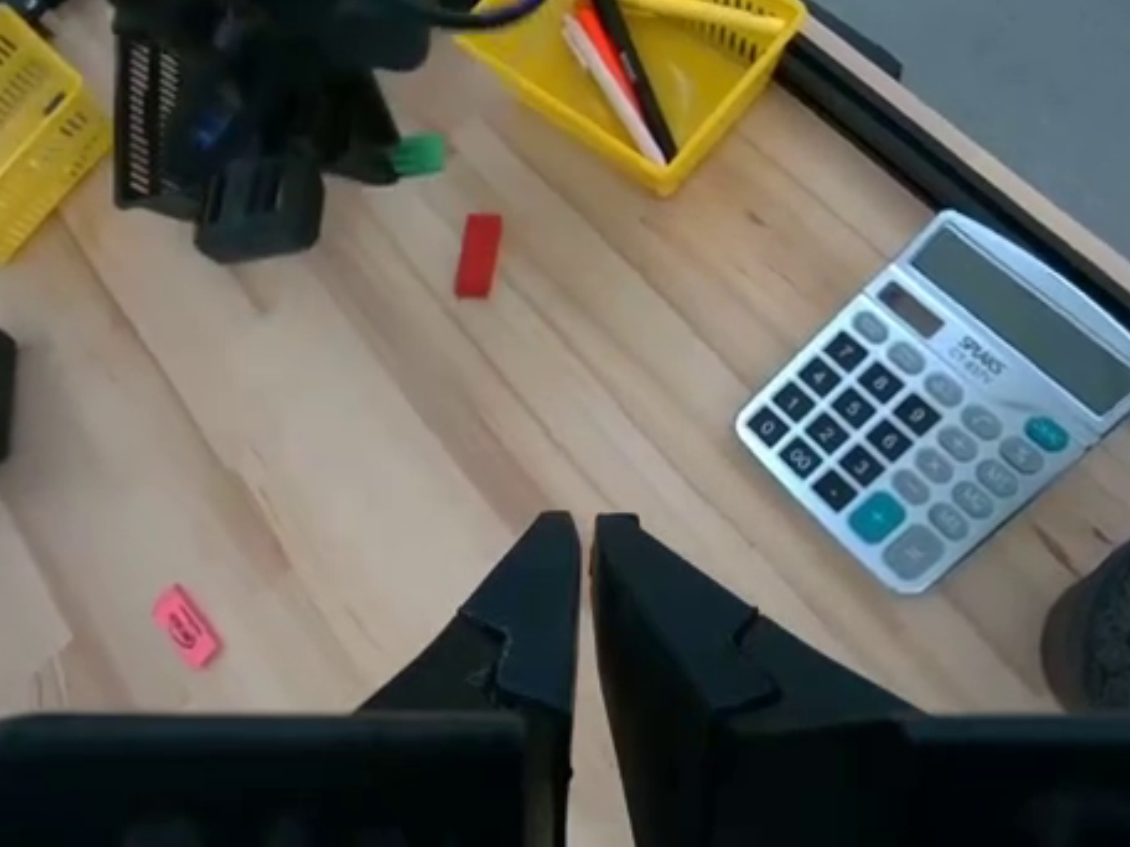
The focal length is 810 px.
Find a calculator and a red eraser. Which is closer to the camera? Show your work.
Calculator: pixel (970, 377), depth ≈ 36.5 cm
Red eraser: pixel (484, 226), depth ≈ 47.1 cm
Compare the depths: 36.5 < 47.1
Closer: calculator
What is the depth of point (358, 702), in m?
0.43
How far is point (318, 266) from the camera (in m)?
0.50
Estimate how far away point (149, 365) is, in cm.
51.4
